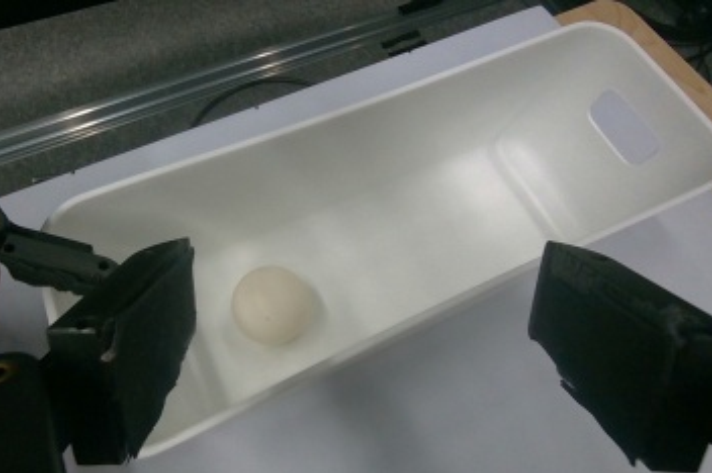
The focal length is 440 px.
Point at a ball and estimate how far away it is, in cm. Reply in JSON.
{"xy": [272, 304], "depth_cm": 24.7}
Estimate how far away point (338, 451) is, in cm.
22.3
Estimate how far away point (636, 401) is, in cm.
6.8
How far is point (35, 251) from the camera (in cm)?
13.5
